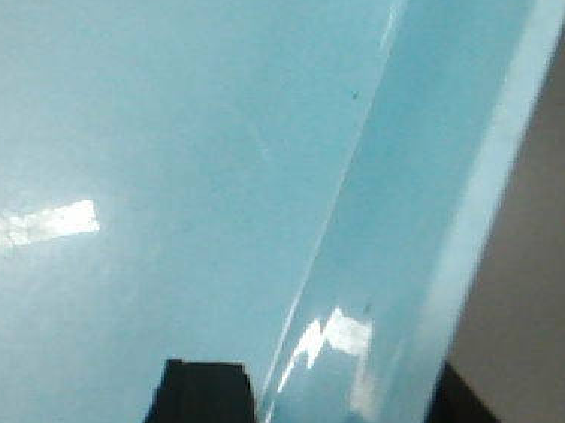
<question>For this image, determine the depth of the surface at (295,21).</question>
<answer>20.4cm.</answer>
<question>For this image, determine the depth of the surface at (135,272).</question>
<answer>19.4cm.</answer>
<question>For this image, determine the depth of the surface at (238,81).</question>
<answer>20.4cm.</answer>
<question>For this image, determine the depth of the surface at (298,168).</question>
<answer>19.6cm.</answer>
<question>For this image, determine the depth of the surface at (284,393).</question>
<answer>17.9cm.</answer>
<question>For this image, determine the depth of the surface at (349,15).</question>
<answer>20.2cm.</answer>
<question>Guess how far the surface at (129,84) is from the lens.</question>
<answer>20.3cm.</answer>
<question>Tell me how far it is between the surface at (298,168) and the surface at (284,393).</question>
<answer>5.9cm.</answer>
